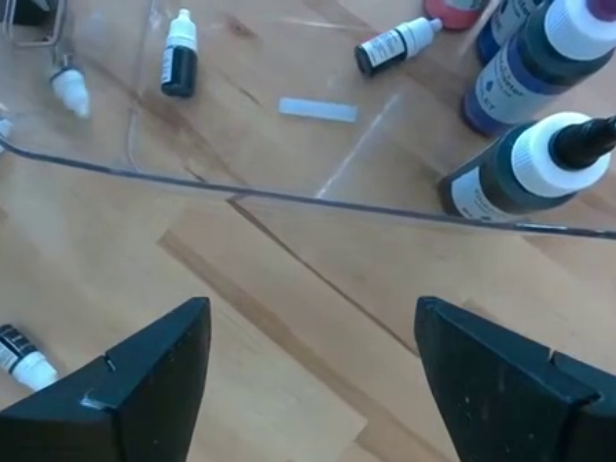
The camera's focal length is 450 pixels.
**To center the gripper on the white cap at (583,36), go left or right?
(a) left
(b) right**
(b) right

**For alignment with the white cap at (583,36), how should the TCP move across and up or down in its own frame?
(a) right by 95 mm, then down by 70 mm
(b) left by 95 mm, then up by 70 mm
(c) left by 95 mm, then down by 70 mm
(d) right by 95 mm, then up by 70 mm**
(d) right by 95 mm, then up by 70 mm

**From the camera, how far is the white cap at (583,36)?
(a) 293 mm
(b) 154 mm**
(b) 154 mm

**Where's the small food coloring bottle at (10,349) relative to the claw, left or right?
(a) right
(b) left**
(b) left

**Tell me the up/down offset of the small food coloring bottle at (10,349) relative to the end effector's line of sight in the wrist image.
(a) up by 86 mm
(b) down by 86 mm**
(b) down by 86 mm

